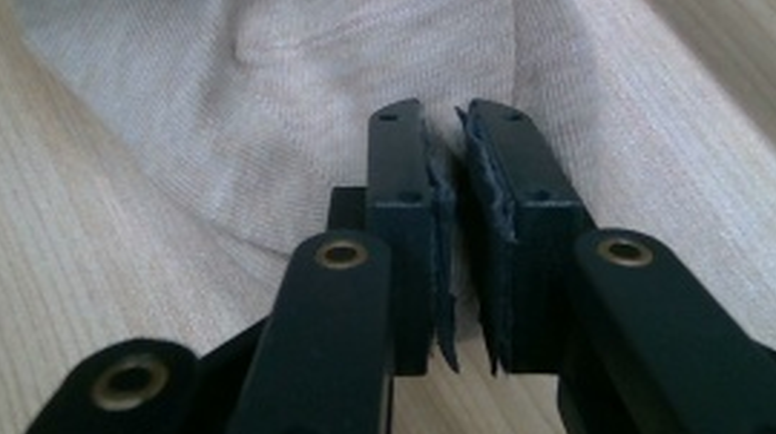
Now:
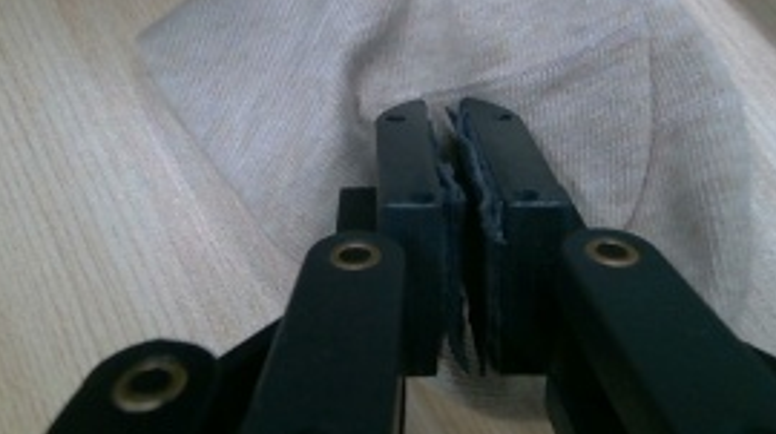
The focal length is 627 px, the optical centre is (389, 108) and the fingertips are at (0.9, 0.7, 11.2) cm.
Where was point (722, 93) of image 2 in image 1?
[576, 38]
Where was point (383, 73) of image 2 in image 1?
[263, 19]
